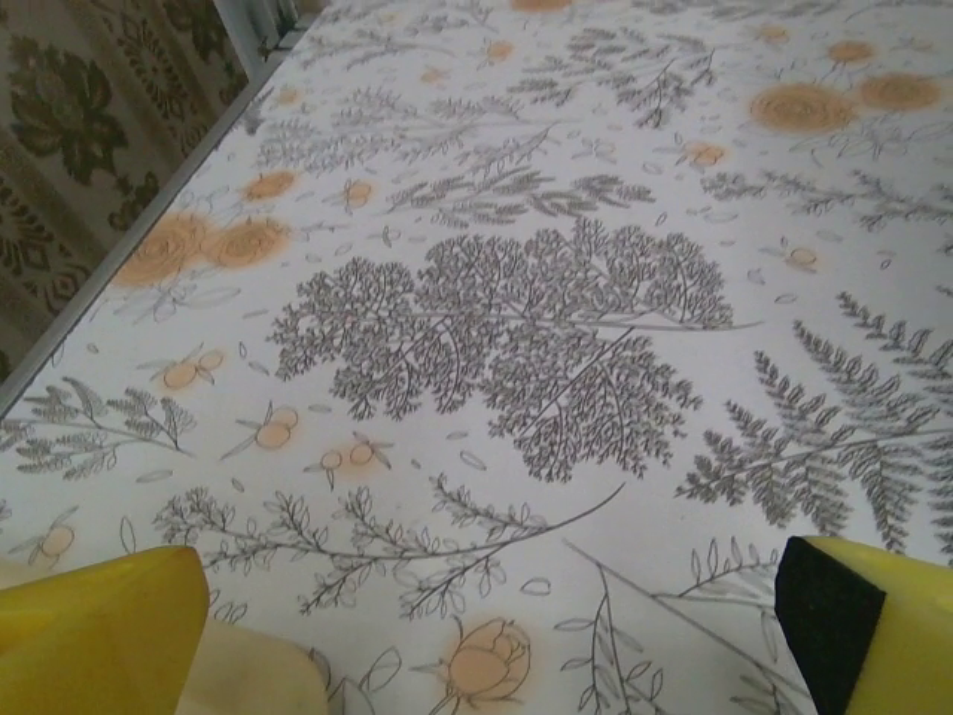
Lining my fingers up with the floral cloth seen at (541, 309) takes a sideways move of eighteen millimetres to the right.
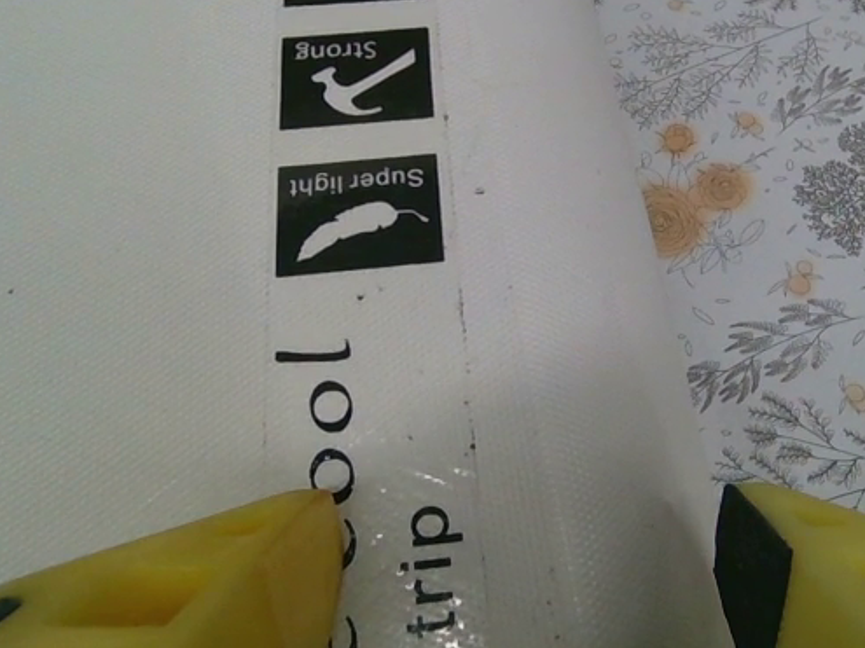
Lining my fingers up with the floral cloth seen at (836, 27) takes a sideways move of two hundred two millimetres to the right.
